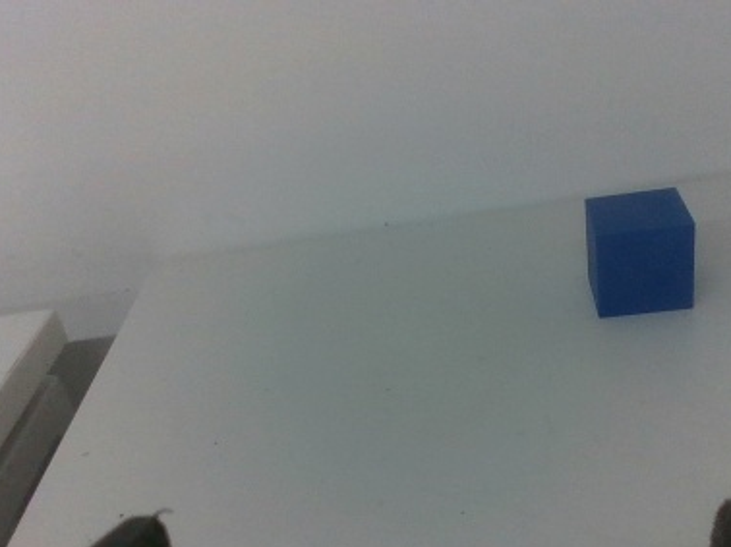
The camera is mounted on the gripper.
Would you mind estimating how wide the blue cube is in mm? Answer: About 51 millimetres.
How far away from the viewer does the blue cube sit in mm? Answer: About 445 millimetres.
